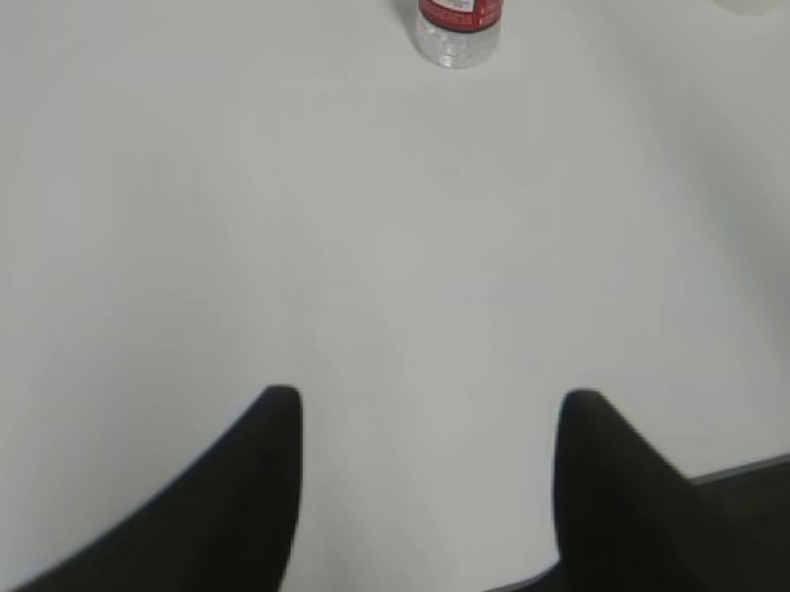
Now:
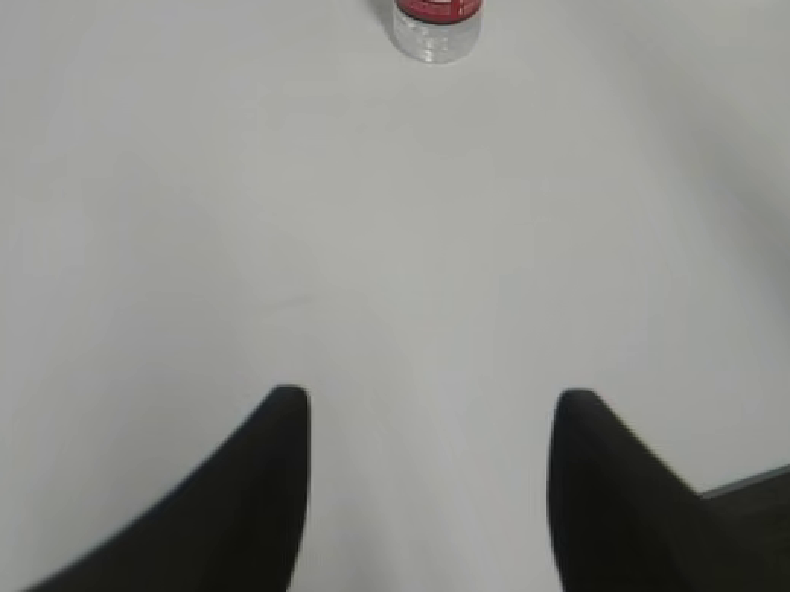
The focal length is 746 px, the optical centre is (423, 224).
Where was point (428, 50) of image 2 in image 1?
[447, 56]
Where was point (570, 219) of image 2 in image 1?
[574, 224]
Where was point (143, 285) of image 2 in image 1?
[173, 262]
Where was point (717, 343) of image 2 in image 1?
[707, 346]
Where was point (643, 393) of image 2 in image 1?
[635, 388]
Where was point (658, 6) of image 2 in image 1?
[668, 26]
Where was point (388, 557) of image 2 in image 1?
[393, 524]
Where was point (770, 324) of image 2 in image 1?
[757, 332]
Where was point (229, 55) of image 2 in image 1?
[258, 50]
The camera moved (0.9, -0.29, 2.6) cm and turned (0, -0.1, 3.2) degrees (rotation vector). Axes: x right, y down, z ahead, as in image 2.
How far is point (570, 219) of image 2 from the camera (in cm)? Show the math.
Match in image 1: (574, 224)
Lens distortion: small
Corrected for the turn = (574, 224) rotated by (0, 0.1, -3.2) degrees = (575, 216)
Parallax in x = 575 - 570 = 5 px, too small to triangulate
Depth by eye ~ 42.8 cm
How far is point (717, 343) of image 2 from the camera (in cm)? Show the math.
Match in image 1: (707, 346)
Lens distortion: small
Corrected for the turn = (707, 346) rotated by (0, 0.1, -3.2) degrees = (715, 330)
Parallax in y = 330 - 343 = -13 px
Pixels from centre = 330 - 224 = 106 px
Depth = (focal length * move down - pixels from centre * move ahead) / parallax = (746 * (-0.29) - 106 * 2.6) / (-13) = (-216.34 - 275.6) / (-13) = -491.94 / (-13) = 37.8 cm
